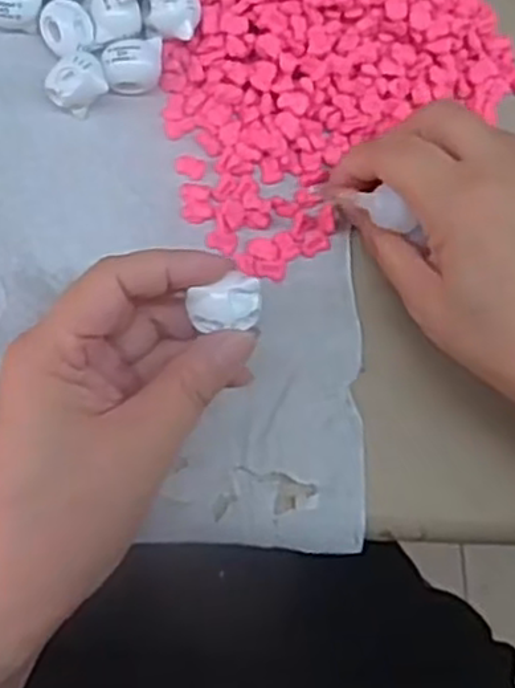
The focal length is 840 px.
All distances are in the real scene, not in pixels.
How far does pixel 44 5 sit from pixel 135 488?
0.640ft

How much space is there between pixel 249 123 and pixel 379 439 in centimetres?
13.3

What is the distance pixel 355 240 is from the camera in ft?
1.14

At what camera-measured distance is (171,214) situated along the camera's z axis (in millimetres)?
334

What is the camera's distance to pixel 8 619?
0.27 meters

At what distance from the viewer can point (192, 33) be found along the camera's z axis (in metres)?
0.33

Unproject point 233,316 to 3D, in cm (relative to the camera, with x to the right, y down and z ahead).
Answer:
(-0.9, -1.0, 29.1)

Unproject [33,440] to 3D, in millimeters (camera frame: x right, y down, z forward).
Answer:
(-70, 30, 263)

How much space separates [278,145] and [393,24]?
6.8 cm

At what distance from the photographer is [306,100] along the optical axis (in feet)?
1.10

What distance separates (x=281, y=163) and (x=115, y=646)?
217 millimetres

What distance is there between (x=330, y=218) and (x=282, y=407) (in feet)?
0.25

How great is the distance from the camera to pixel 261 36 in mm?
334

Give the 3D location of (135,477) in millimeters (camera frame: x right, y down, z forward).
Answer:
(-39, 41, 272)

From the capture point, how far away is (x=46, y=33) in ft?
1.06

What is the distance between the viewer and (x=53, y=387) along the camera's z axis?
26.5 centimetres

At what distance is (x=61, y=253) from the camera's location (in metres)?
0.33
